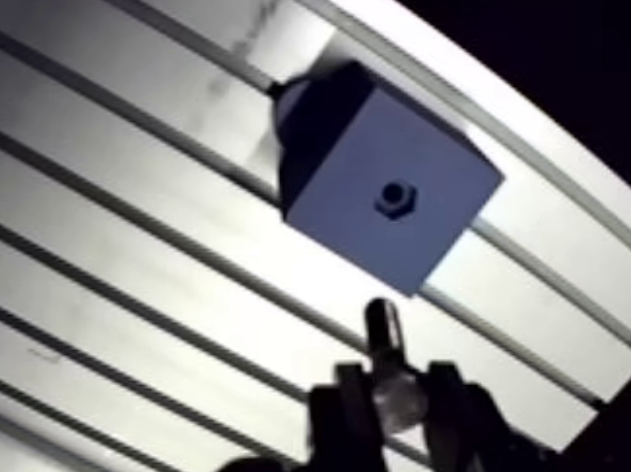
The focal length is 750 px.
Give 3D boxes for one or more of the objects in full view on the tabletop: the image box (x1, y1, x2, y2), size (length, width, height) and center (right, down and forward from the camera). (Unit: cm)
- blue square block: [278, 64, 503, 295]; [9.3, 7.6, 7.3]; [2.5, -3.7, 36.5] cm

